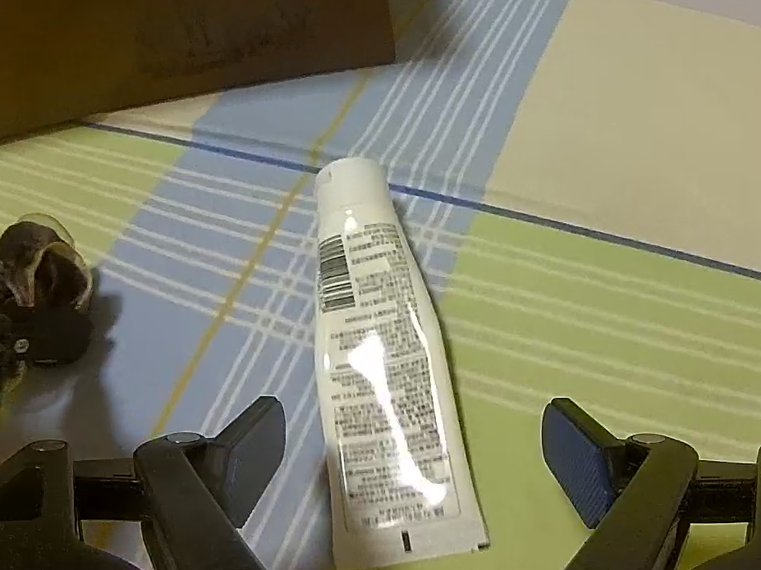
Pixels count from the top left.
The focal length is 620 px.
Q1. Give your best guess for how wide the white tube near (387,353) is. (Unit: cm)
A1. 4.3 centimeters

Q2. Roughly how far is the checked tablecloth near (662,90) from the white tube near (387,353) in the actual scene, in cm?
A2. 18.3 centimeters

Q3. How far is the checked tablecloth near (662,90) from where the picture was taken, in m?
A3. 0.268 meters

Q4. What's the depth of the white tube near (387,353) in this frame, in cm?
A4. 19.4 centimeters

